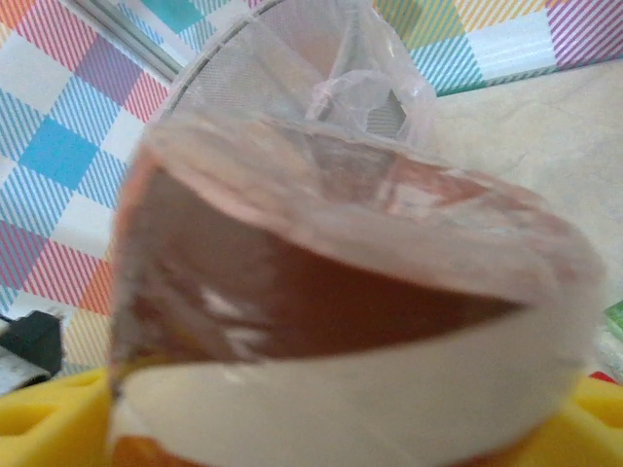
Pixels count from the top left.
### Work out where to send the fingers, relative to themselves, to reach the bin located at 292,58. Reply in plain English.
2.0 cm to the left, 6.1 cm up and 39.9 cm forward from the fingertips.

